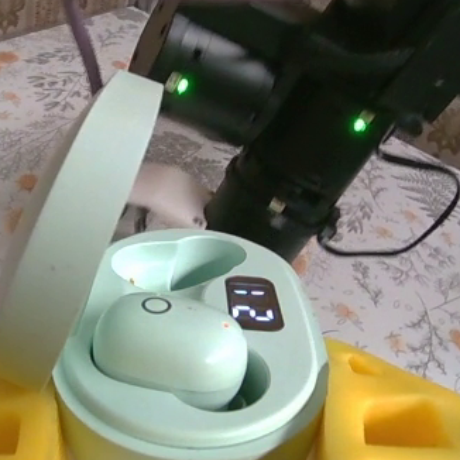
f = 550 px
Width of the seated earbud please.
13 millimeters.

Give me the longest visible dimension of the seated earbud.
20 millimeters.

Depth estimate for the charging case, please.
62 millimeters.

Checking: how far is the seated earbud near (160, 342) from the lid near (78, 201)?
24 millimeters.

